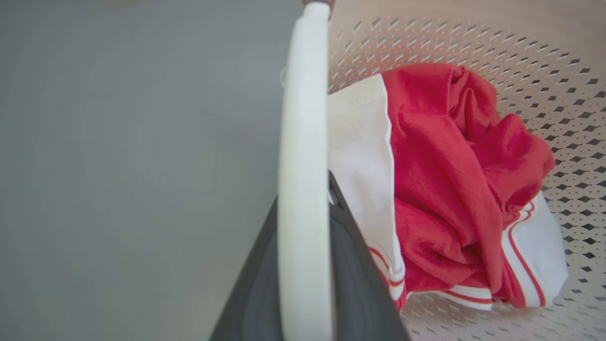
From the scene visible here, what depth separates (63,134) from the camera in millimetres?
351

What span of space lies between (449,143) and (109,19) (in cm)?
58.5

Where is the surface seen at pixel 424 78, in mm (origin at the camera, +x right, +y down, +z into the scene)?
(73, -50, 136)

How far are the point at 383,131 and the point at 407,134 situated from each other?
0.065 feet

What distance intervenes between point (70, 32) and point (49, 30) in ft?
0.127

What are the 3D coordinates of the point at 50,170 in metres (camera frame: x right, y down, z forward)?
(-0.382, 0.012, 0.332)

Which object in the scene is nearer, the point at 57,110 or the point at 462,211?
the point at 462,211

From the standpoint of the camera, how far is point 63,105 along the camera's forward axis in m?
0.363

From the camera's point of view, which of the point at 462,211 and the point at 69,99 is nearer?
the point at 462,211

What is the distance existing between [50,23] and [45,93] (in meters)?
0.143

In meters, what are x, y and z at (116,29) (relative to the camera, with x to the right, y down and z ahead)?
(-0.342, -0.248, 0.409)

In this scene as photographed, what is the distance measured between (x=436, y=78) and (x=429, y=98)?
0.012 m

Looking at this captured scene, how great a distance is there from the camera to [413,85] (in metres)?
0.137

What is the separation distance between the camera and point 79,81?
37.6cm

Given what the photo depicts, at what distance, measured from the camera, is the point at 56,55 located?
37.8 cm

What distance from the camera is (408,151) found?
0.130m

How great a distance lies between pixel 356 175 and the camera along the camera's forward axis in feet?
0.386

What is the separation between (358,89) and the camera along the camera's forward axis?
0.130 m

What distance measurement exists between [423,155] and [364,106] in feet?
0.138

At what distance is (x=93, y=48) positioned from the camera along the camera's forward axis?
393mm
